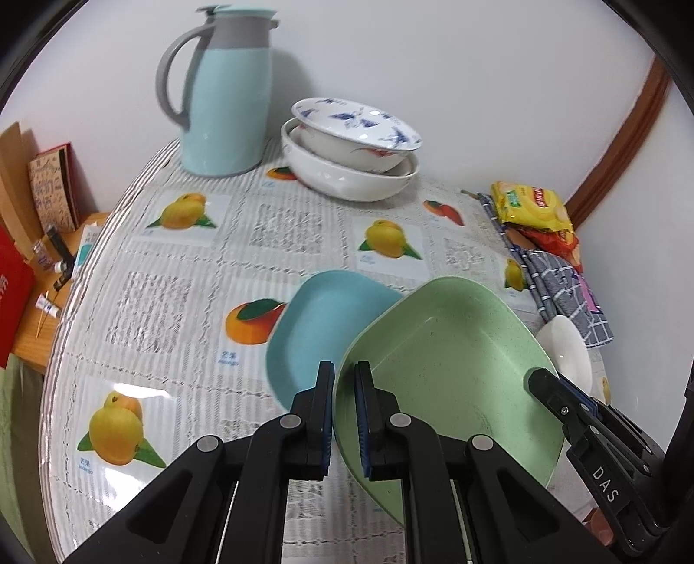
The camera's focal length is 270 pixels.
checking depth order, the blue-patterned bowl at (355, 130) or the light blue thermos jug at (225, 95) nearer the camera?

The light blue thermos jug

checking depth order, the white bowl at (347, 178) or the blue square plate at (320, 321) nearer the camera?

The blue square plate

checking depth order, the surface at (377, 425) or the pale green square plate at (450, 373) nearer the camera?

The surface at (377, 425)

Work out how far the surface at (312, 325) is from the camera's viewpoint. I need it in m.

0.220 m

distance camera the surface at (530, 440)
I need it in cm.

13.0 cm

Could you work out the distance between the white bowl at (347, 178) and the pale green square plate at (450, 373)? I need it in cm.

23.0 cm

